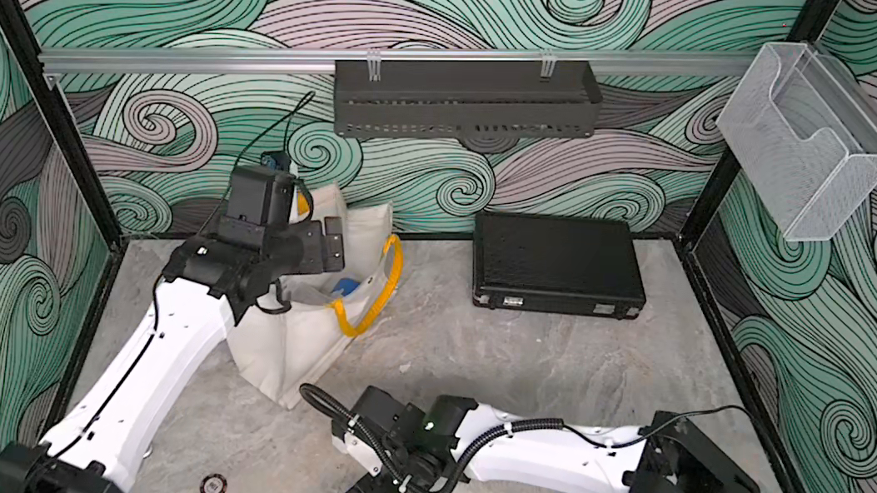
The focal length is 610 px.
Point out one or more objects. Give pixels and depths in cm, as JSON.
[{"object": "black poker chip", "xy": [214, 486], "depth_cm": 90.0}]
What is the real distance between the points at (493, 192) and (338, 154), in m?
0.32
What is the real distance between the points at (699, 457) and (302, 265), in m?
0.45
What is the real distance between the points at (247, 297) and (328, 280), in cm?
58.1
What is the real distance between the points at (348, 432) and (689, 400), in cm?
62.7
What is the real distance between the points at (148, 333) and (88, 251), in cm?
78.3
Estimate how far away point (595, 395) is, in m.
1.01
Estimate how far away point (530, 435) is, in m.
0.56
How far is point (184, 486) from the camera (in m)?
0.91
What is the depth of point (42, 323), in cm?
102.8
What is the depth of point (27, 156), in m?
0.98
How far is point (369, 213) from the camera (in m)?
0.99
